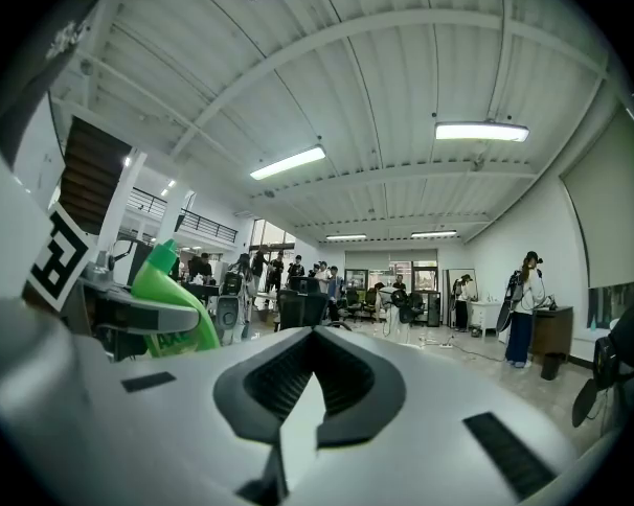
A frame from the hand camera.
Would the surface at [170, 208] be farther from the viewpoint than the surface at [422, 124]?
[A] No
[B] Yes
B
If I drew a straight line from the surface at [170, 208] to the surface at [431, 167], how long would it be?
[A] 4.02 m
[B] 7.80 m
A
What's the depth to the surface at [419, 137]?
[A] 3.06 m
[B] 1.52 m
B
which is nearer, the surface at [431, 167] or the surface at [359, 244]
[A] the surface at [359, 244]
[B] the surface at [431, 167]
B
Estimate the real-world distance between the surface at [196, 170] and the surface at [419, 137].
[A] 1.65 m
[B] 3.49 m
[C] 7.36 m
B
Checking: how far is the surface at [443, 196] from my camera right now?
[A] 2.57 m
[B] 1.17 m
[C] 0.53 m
A
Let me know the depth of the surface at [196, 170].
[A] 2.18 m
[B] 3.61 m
A
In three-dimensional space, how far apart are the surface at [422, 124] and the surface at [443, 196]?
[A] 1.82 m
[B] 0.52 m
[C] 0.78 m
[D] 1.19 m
A
